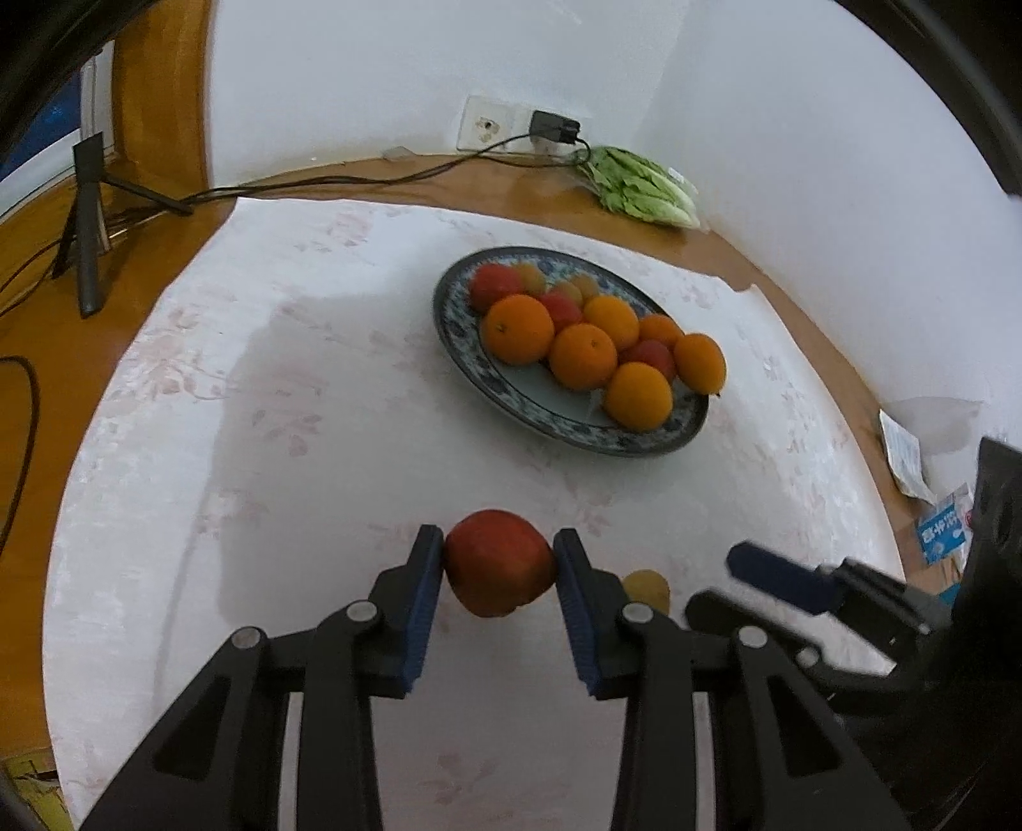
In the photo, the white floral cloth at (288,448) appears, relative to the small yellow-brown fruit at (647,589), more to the left.
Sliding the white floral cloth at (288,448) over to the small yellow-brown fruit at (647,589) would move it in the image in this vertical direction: down.
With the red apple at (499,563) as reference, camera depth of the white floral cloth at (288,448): farther.
